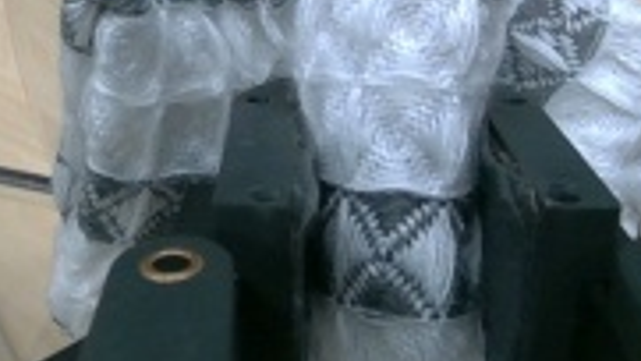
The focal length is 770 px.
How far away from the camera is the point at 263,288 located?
74 mm

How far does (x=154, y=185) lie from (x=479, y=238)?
0.041 metres

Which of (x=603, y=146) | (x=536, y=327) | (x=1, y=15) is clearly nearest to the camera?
(x=536, y=327)

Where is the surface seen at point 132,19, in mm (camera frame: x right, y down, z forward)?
(-23, -20, 93)

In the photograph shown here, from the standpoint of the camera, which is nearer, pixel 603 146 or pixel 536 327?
pixel 536 327

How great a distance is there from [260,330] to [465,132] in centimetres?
3.1

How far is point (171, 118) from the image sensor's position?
9.6cm

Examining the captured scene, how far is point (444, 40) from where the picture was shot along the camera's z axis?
8.4 centimetres

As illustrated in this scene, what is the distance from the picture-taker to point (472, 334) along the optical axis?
0.084 m

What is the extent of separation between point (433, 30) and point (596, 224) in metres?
0.028

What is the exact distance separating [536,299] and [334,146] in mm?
26

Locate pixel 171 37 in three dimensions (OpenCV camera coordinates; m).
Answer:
(-0.018, -0.018, 0.093)

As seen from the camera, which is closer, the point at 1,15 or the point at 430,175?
the point at 430,175

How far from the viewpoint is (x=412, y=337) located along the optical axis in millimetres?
82

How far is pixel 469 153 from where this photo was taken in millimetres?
85

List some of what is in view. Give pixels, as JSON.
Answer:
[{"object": "cloth", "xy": [377, 1]}]

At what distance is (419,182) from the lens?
0.082m

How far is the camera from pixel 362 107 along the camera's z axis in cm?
8.4
